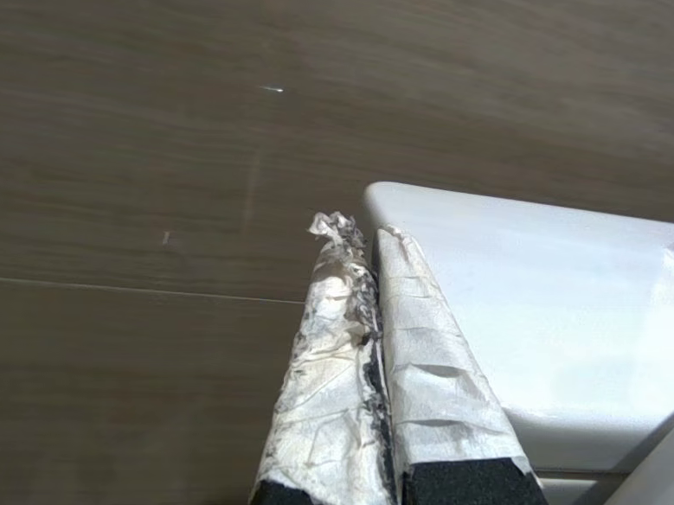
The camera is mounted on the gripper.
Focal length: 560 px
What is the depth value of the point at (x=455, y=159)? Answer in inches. Around 17.0 in.
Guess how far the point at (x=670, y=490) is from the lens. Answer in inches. Roughly 6.7 in from the viewpoint.
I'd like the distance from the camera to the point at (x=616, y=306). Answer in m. 0.269 m or so.
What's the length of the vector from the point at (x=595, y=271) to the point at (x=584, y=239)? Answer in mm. ~38 mm
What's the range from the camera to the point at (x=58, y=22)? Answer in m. About 0.323 m.
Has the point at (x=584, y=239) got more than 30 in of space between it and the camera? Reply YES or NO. NO
